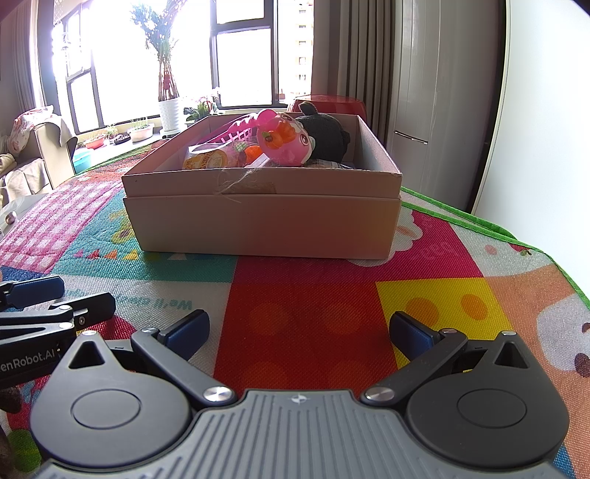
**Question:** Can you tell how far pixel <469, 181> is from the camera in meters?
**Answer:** 0.824 m

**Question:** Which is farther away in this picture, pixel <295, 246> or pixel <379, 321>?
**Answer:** Pixel <295, 246>

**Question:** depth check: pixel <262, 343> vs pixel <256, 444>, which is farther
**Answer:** Pixel <262, 343>

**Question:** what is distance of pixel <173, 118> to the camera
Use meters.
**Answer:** 2.480 m

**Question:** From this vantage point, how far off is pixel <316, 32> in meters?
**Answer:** 0.808 m

